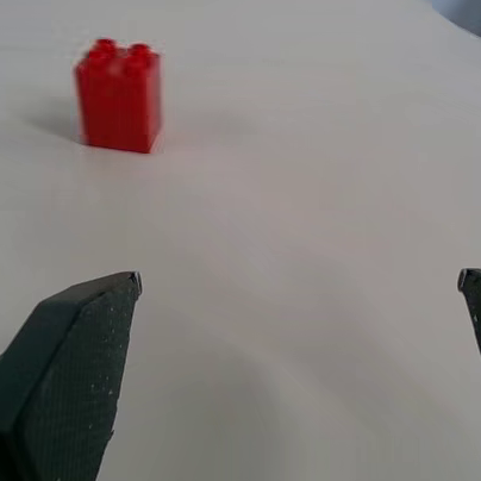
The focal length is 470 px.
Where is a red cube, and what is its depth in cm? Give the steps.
Pixel: (119, 95)
Opposite edges: (117, 43), (117, 149)
Span in pixels = 149 − 43 = 106 px
Actual span ≈ 4.7 cm
Distance = focal length × actual span / span in pixels = 470 × 4.7 / 106 = 20.8 cm
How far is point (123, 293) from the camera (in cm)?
9.3
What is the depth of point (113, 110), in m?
0.205
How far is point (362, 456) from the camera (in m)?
0.121
